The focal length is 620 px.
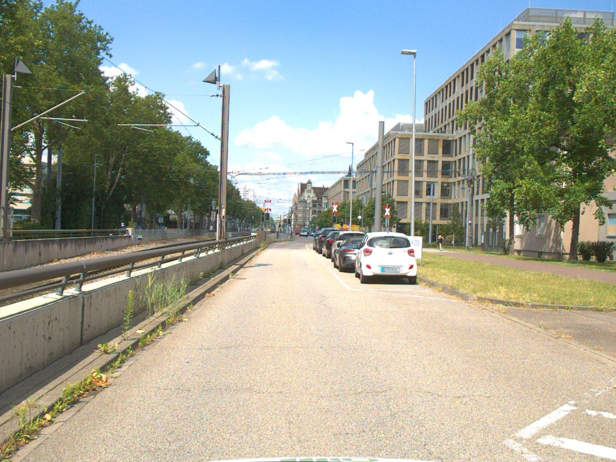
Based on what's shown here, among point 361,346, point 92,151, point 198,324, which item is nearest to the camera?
point 361,346

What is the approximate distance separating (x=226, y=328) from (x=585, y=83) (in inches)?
1011

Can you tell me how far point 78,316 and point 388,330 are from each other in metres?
4.83

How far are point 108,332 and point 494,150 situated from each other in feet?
138

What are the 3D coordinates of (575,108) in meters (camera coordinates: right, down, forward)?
(15.29, -6.67, 35.77)

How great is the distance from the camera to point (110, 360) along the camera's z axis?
22.4 feet

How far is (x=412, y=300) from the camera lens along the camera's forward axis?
14.2 m

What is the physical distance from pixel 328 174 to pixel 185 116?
35.0m

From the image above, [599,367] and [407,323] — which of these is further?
[407,323]

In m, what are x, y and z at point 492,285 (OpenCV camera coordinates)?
(5.05, 1.42, 17.07)

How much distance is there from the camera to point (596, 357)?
8.04m

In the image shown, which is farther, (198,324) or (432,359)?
(198,324)

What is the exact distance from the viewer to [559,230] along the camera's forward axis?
49.1 metres

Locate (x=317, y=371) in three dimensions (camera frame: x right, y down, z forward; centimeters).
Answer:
(11, 149, 692)

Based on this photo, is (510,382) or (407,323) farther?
(407,323)

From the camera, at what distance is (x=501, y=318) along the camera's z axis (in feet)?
38.3

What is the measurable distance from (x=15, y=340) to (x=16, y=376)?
320mm

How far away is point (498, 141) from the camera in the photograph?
45.6 m

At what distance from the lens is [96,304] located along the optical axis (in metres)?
7.80

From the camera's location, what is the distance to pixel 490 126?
45.8 metres

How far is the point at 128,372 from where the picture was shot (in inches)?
265

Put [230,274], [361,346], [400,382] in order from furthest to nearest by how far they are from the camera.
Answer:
[230,274] > [361,346] > [400,382]

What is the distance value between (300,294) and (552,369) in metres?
8.57
